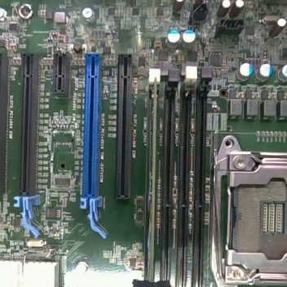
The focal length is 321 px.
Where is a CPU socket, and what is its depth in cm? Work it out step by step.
Position in the image: (274, 218)
Endpoints: (276, 285), (278, 152)
Size in pixels = sqrt((278 - 276)^2 + (285 - 152)^2) = 133 px
Actual size: about 8.3 cm
Depth = focal length * actual size / size in pixels = 321 * 8.3 / 133 = 20.0 cm
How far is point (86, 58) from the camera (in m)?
0.198
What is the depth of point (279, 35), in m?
0.204
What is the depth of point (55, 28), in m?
0.208
